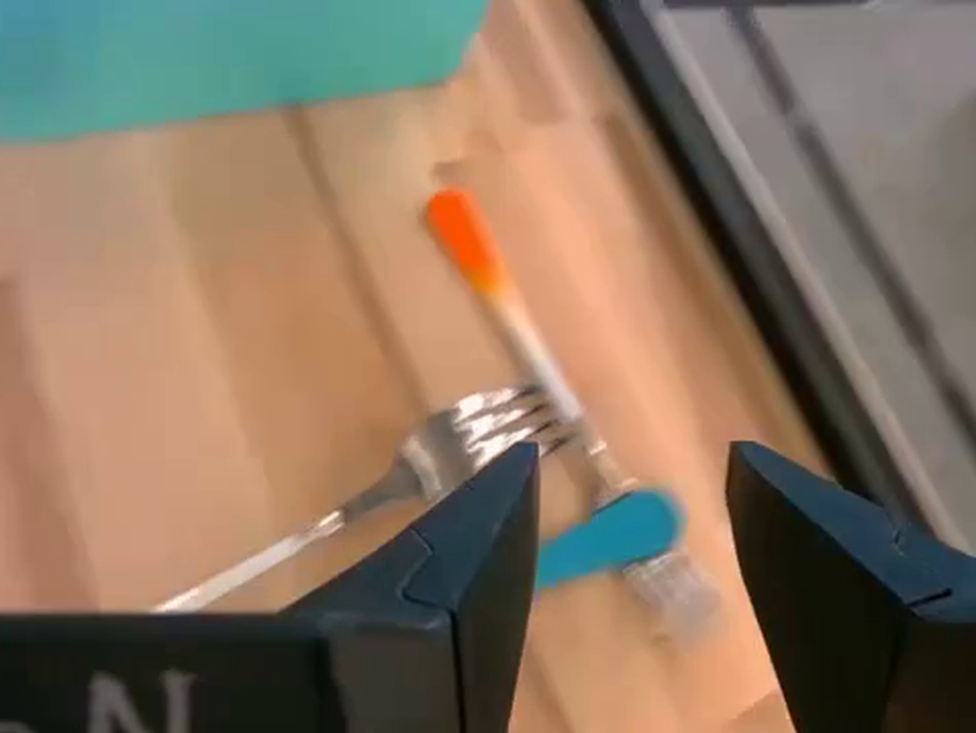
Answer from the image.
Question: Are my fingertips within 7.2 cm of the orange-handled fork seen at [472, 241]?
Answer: No

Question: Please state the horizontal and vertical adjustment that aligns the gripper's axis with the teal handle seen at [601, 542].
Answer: 1 cm left / 7 cm down

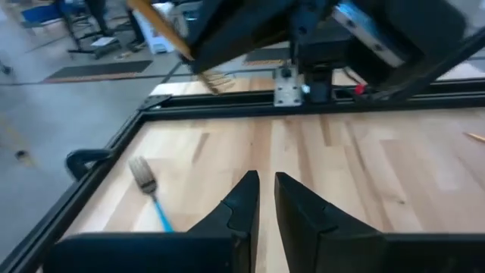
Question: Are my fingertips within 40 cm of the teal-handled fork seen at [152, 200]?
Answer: Yes

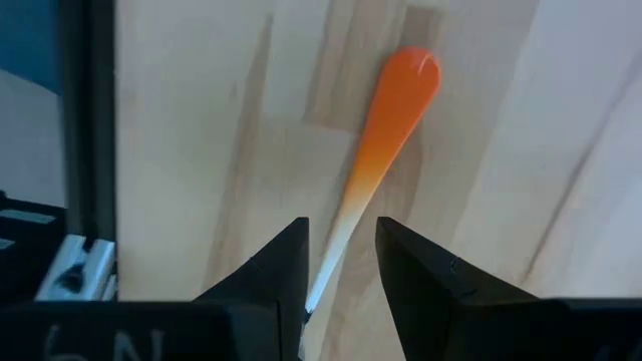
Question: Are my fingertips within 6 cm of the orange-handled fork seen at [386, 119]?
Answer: Yes

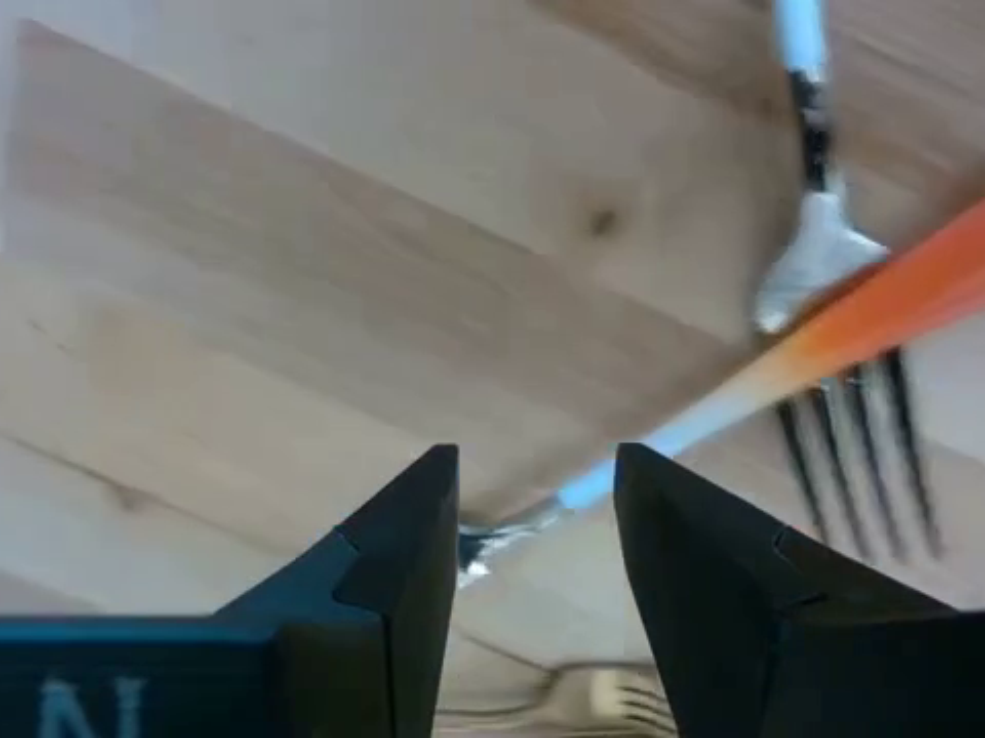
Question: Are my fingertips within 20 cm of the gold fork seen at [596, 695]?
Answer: Yes

